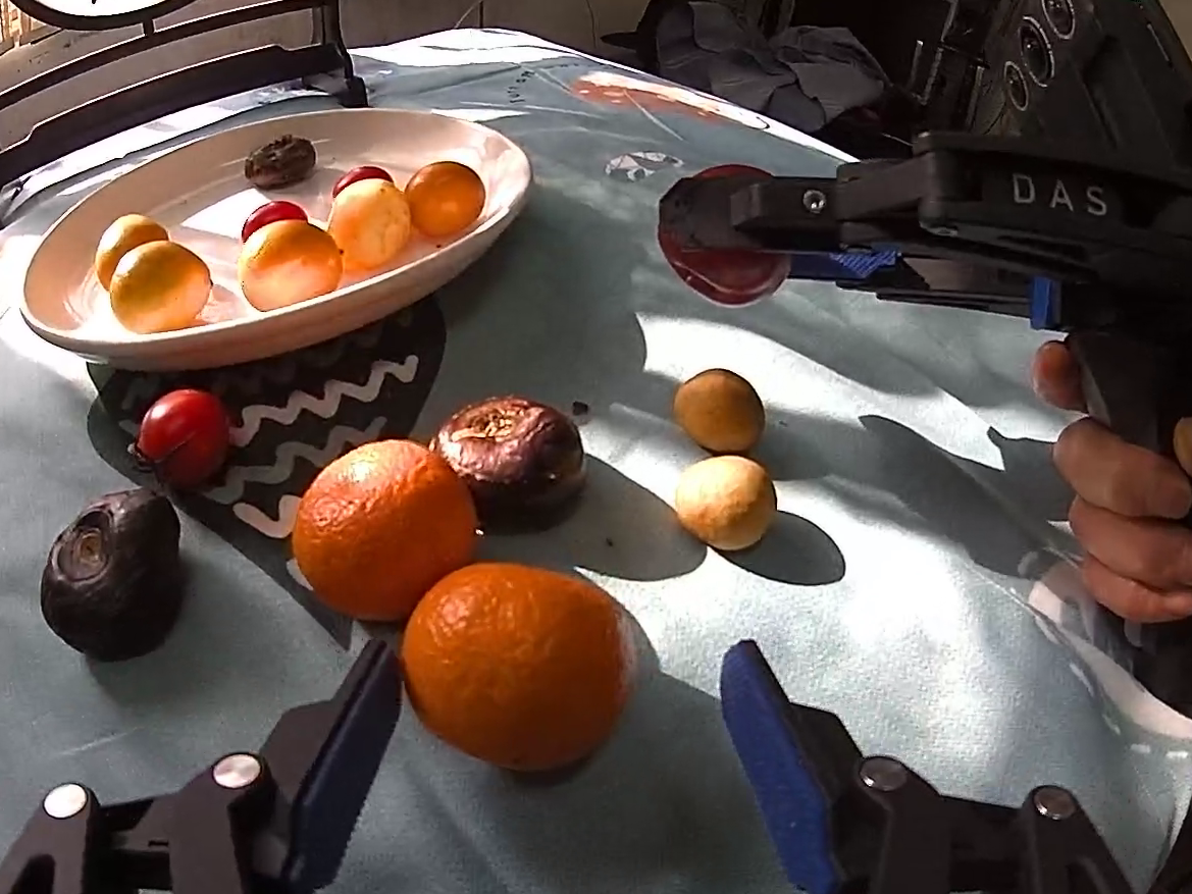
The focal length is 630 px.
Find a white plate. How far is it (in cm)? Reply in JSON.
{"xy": [199, 193], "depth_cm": 29.6}
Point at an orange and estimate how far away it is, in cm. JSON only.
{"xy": [516, 662], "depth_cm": 10.4}
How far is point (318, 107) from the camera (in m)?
0.452
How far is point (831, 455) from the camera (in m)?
0.196
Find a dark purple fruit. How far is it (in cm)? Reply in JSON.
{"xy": [278, 165], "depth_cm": 29.6}
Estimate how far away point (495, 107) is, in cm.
41.5
